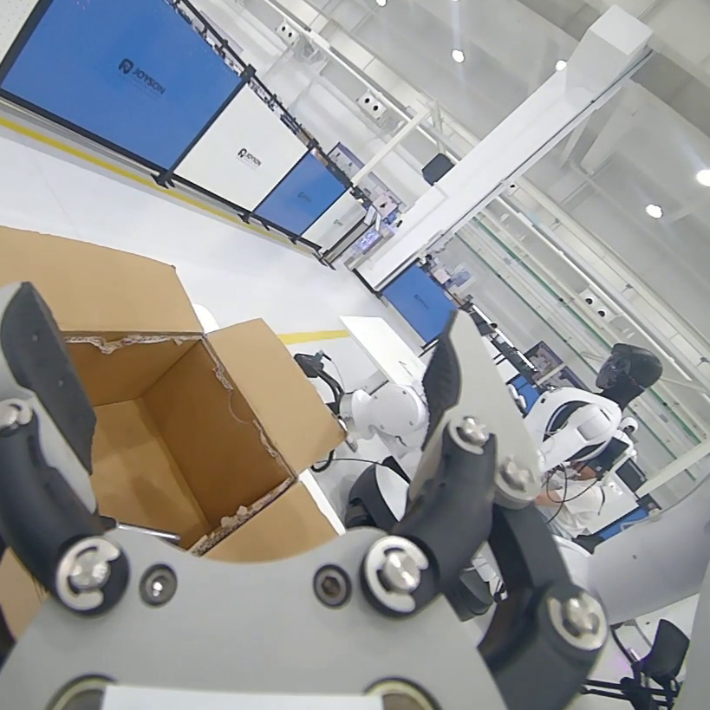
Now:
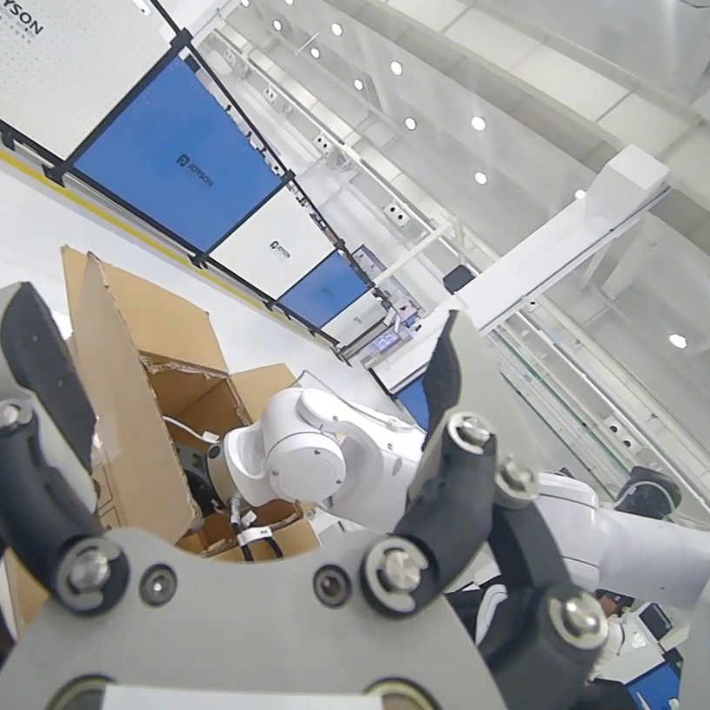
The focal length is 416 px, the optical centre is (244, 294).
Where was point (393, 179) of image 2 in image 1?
[365, 66]
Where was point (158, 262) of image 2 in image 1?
[118, 187]
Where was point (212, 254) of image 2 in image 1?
[178, 170]
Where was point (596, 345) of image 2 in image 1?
[573, 222]
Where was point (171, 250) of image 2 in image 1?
[131, 171]
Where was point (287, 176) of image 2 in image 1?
[247, 73]
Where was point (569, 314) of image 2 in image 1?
[547, 193]
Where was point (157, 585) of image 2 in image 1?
on the gripper
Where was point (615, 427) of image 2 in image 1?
[591, 299]
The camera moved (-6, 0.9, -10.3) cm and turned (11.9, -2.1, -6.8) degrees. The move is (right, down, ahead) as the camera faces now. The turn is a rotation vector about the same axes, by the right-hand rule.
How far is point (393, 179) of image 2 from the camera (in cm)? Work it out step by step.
In image 1: (365, 66)
Lens distortion: small
Corrected for the turn = (365, 66) rotated by (-11.9, 2.1, 6.8) degrees = (391, 181)
Parallax in x = 391 - 393 = -2 px, too small to triangulate
Estimated depth ≈ 668.6 cm
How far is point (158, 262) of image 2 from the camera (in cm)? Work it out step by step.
In image 1: (118, 187)
Lens distortion: small
Corrected for the turn = (118, 187) rotated by (-11.9, 2.1, 6.8) degrees = (146, 264)
Parallax in x = 146 - 158 = -12 px
Pixels from centre = 146 - 244 = -98 px
Depth = (focal length · move right - pixels from centre · move ahead) / parallax = (416 · (-6) - (-98) · (-10.3)) / (-12) = (-2496 - 1009.4) / (-12) = -3505.4 / (-12) = 292.1 cm
